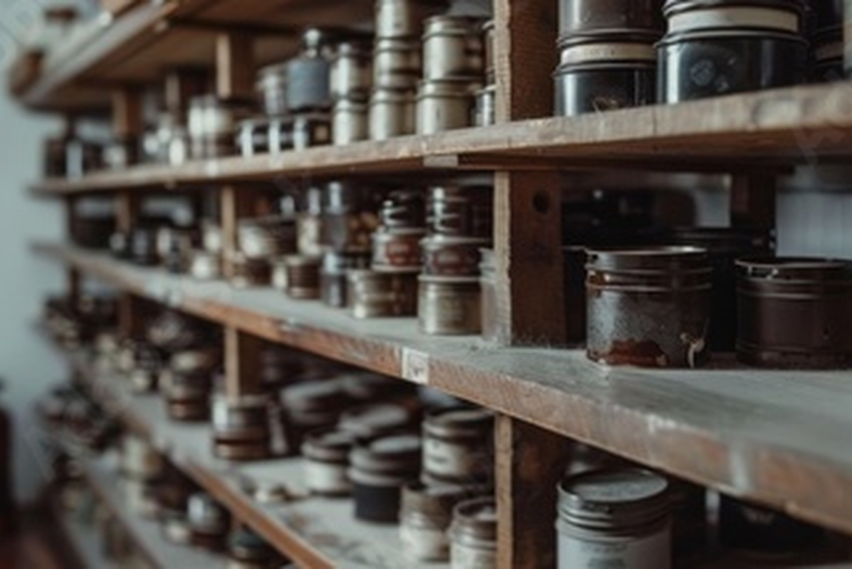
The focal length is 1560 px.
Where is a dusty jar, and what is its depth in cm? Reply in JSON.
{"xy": [649, 305], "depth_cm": 107.6}
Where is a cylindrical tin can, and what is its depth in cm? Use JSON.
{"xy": [726, 62], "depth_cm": 95.9}
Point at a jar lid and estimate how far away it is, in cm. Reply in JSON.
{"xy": [797, 268], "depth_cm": 106.3}
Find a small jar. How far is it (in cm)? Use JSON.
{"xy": [797, 313], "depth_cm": 107.6}
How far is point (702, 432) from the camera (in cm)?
91.7
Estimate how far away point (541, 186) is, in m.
1.20
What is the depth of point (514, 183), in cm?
118.1
